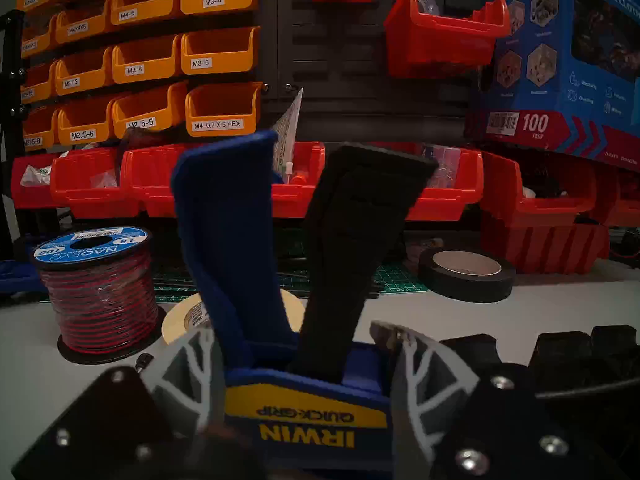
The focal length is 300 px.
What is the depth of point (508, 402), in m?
0.068
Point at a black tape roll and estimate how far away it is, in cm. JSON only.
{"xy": [459, 274], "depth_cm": 31.7}
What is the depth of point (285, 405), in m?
0.105
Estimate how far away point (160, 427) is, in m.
0.066
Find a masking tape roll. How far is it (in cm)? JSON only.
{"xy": [189, 313], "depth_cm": 24.7}
